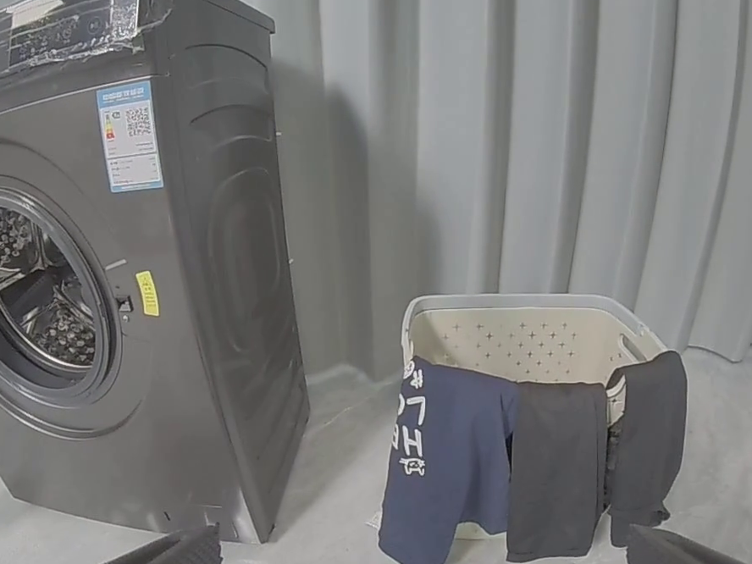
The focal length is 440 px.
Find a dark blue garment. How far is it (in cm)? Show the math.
Location: (453, 426)
Edge pixels: (389, 462), (509, 478)
Size in pixels = sqrt((509 - 389)**2 + (478 - 462)**2) = 121 px
Real size ~ 16.1 cm
Distance = focal length * real size / size in pixels = 440 * 16.1 / 121 = 58.5 cm
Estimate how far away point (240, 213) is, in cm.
60.5
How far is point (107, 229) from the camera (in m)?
0.438
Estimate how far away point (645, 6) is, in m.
0.767
